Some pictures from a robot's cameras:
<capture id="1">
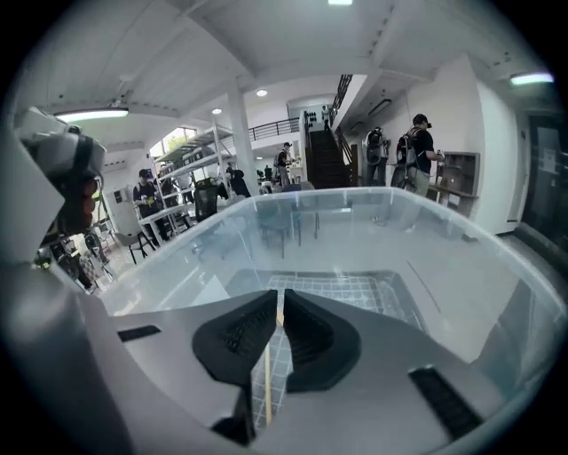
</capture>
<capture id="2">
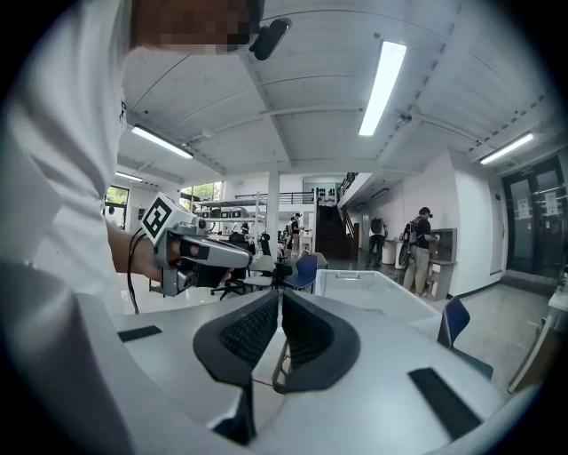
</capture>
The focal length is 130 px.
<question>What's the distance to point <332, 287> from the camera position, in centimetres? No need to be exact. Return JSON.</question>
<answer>{"result_cm": 86}</answer>
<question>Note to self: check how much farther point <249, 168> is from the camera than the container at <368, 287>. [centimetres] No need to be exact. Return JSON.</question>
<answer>{"result_cm": 246}</answer>
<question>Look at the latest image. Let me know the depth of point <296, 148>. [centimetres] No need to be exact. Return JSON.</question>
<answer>{"result_cm": 255}</answer>
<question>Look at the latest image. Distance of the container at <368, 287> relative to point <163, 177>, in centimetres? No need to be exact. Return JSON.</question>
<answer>{"result_cm": 521}</answer>
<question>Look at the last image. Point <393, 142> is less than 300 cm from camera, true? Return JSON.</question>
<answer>{"result": true}</answer>
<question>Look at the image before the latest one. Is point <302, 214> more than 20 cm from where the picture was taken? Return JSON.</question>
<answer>{"result": true}</answer>
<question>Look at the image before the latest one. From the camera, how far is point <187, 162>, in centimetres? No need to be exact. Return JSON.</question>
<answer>{"result_cm": 207}</answer>
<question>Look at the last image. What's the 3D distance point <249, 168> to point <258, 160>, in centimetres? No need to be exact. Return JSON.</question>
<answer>{"result_cm": 39}</answer>
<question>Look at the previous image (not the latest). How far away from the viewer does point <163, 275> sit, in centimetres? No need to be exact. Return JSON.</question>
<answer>{"result_cm": 15}</answer>
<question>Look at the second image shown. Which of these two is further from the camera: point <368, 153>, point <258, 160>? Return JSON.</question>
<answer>{"result": "point <258, 160>"}</answer>
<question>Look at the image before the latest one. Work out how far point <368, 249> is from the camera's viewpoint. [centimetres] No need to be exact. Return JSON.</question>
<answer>{"result_cm": 37}</answer>
